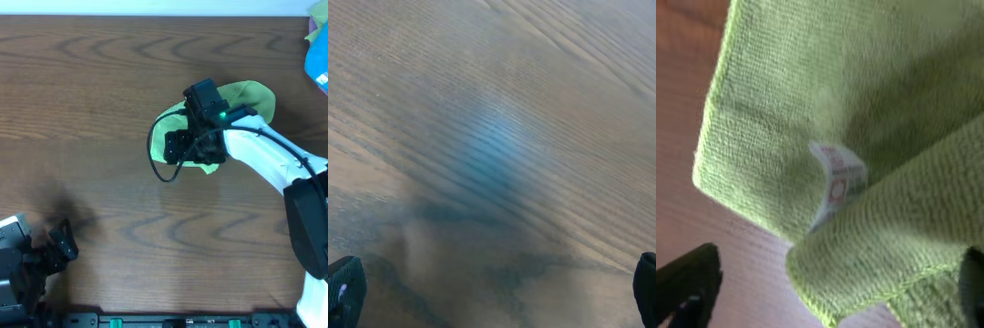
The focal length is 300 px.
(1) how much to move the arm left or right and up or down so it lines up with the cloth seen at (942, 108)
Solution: 1.4 inches to the right / 1.8 inches up
